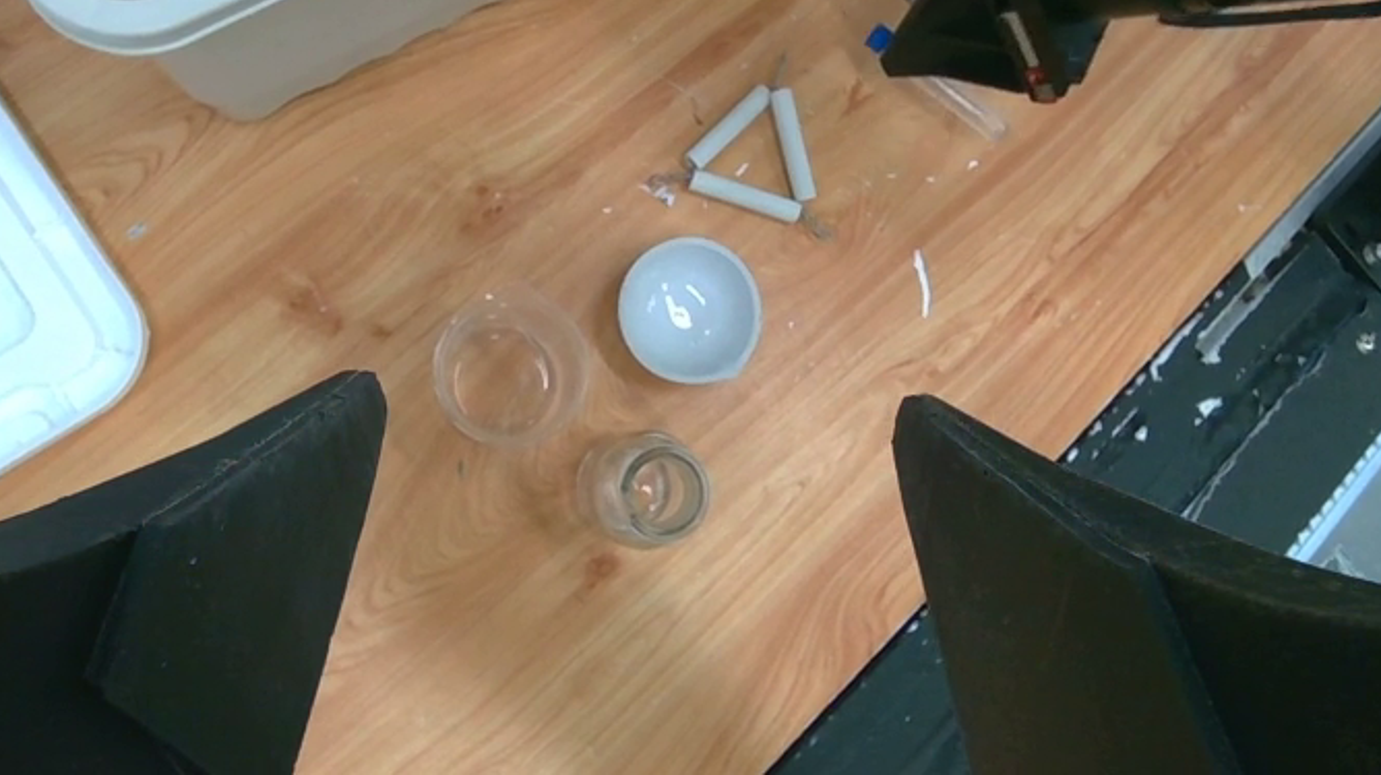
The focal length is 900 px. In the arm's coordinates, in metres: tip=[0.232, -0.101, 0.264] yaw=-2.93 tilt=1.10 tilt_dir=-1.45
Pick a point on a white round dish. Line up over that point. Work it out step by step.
White round dish: pixel (691, 311)
Spot straight below the gripper: (541, 451)
Gap right in the picture ≈ 0.064 m
Gap up in the picture ≈ 0.063 m
Picture right, in the arm's axes = (cos(yaw), sin(yaw)) = (cos(-2.93), sin(-2.93)) = (-0.978, -0.210)
Picture up, in the arm's axes = (-sin(yaw), cos(yaw)) = (0.210, -0.978)
Move = gap right × picture right + gap up × picture up = 0.064 × (-0.978, -0.210) + 0.063 × (0.210, -0.978) = (-0.049, -0.075) m
New position = tip + move = (0.232, -0.101) + (-0.049, -0.075) = (0.183, -0.176) m
Distance to move = √((-0.049)² + (-0.075)²) = 0.090 m
Lined up to begin with (within 0.02 m)? 0.090 ≥ 0.02, so no
